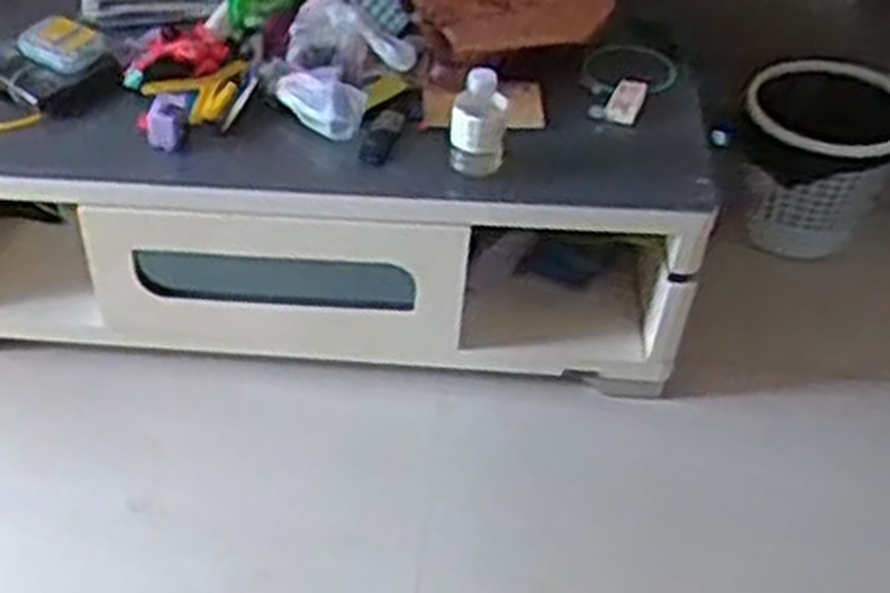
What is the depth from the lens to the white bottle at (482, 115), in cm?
162.8
